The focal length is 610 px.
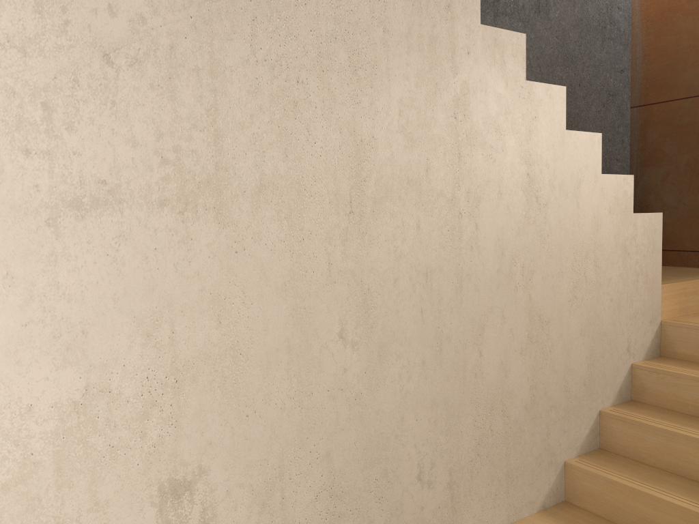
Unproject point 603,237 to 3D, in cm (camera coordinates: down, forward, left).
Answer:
(-11, 274, -115)

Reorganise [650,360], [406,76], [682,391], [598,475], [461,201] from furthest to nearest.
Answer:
1. [650,360]
2. [682,391]
3. [598,475]
4. [461,201]
5. [406,76]

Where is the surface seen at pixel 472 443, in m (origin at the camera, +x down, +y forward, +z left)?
(0.70, 2.34, -0.47)

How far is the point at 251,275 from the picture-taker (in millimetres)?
1798

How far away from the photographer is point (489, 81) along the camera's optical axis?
2297 mm

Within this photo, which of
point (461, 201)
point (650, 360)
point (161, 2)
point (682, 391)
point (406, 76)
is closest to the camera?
point (161, 2)

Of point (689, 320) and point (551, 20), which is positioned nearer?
point (689, 320)

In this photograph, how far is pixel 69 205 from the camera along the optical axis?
1518mm

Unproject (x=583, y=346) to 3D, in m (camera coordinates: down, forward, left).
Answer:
(0.38, 2.70, -1.05)

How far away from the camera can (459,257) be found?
2.26m

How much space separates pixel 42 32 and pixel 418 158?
1.20 meters

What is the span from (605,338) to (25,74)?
2.50 meters

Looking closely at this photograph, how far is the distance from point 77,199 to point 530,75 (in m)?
2.87

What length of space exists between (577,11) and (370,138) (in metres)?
2.52

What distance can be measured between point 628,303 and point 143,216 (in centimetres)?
228

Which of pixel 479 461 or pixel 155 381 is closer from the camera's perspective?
pixel 155 381

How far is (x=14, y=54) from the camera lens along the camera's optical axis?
1435 mm

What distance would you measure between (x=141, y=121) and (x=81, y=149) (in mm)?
171

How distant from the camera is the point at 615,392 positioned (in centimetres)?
285

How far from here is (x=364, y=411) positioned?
2.05 m

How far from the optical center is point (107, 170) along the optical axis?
1.56m

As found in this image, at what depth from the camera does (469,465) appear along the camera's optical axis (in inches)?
92.1

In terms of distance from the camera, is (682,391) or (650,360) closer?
(682,391)
